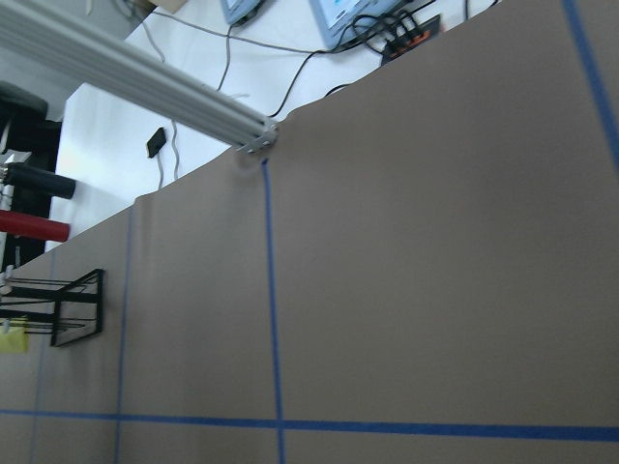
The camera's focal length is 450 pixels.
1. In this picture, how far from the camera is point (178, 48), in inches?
Somewhere near 47.5 inches.
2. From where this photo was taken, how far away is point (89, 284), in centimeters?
It's 101.9 centimeters away.
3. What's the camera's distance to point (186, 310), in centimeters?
73.5 centimeters or so.
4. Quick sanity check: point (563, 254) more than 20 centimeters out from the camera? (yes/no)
yes
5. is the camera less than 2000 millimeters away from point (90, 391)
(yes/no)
yes
